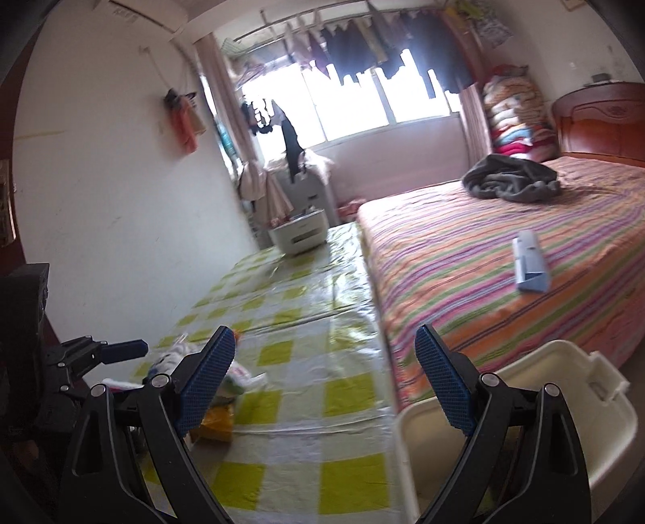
Question: Taking depth into account, what's the distance between the point at (x=296, y=77) and the point at (x=394, y=472)?
Answer: Close to 3.15 m.

Question: Taking depth into account, what's the distance between the point at (x=490, y=161) and the point at (x=371, y=98)?
Answer: It's about 2.11 m.

Question: Compute the norm of the vector from the point at (x=236, y=404) to the point at (x=394, y=215).
Answer: Estimated: 0.90 m.

Question: Need depth of the point at (x=236, y=404) from the camera.
Answer: The camera is 0.27 m from the point at (x=236, y=404).

Question: Depth reading at the point at (x=371, y=98)?
Answer: 2.31 m.

Question: From the camera's point of view, is the point at (x=378, y=435) more than 0.094 m away? Return a boolean.
Answer: true

Question: Looking at this photo, what's the depth of the point at (x=394, y=472)?
Answer: About 0.14 m.

